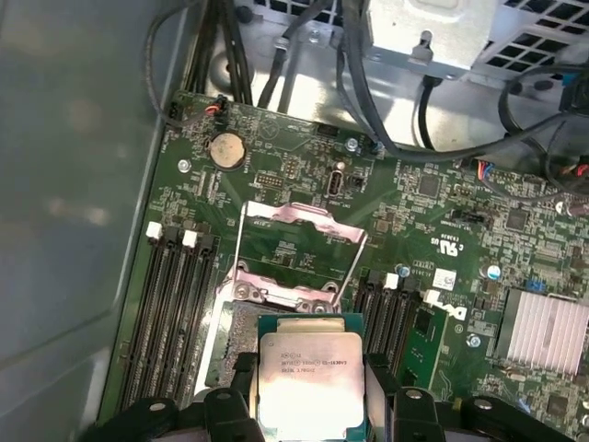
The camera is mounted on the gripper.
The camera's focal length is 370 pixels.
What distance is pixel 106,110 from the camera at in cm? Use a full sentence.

The camera sees pixel 106,110 at a depth of 15.4 cm.

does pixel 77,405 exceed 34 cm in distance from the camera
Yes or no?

No

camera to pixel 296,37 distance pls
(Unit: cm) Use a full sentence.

The estimated depth of pixel 296,37 from the camera is 23.3 cm.

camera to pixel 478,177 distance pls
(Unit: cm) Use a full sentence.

The image puts pixel 478,177 at a depth of 22.2 cm.

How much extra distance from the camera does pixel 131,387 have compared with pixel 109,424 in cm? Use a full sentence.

How much farther pixel 131,387 is than pixel 109,424 from the camera: 12.0 cm.

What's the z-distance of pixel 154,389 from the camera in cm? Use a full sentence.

Measured from the camera, pixel 154,389 is 21.6 cm away.

